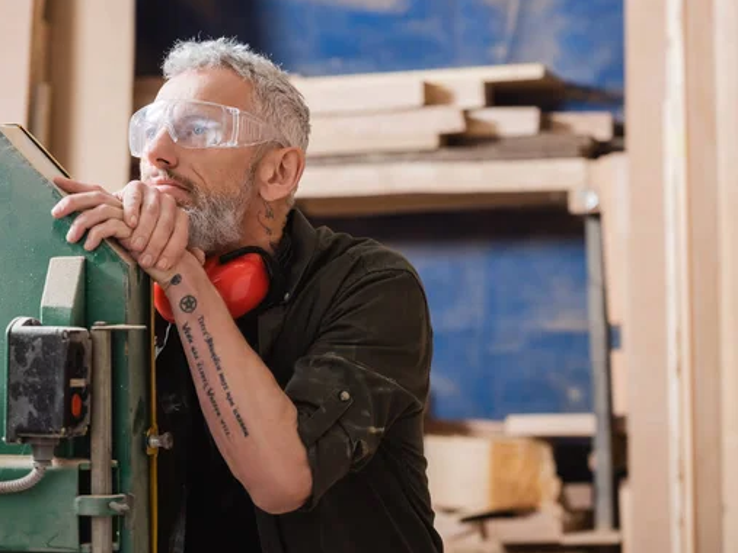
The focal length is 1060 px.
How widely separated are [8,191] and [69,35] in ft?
8.97

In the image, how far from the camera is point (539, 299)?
4198 mm

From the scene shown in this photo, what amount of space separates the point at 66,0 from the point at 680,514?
2877mm

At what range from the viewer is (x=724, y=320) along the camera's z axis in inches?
119

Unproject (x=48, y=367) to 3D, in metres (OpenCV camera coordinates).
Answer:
(-0.41, 0.12, 1.38)

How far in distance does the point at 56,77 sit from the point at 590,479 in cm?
258

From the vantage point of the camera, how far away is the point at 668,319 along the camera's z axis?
137 inches

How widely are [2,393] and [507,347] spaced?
2.94 metres

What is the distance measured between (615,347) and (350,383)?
2587 mm

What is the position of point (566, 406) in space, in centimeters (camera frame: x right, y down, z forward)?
(78, 51, 417)

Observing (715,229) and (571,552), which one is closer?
(715,229)

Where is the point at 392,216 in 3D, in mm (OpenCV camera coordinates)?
(96, -248, 4354)

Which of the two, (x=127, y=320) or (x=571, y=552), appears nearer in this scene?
(x=127, y=320)

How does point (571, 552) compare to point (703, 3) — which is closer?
point (703, 3)

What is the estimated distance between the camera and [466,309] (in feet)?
14.0

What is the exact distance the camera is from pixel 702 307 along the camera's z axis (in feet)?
10.2

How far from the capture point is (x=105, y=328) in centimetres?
145

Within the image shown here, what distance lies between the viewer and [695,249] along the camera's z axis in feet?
10.3

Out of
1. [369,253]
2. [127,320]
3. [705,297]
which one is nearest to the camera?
[127,320]

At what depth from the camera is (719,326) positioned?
3053mm

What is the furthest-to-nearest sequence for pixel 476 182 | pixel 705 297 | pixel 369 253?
pixel 476 182
pixel 705 297
pixel 369 253

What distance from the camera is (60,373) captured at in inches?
54.0

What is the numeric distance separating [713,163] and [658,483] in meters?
1.13
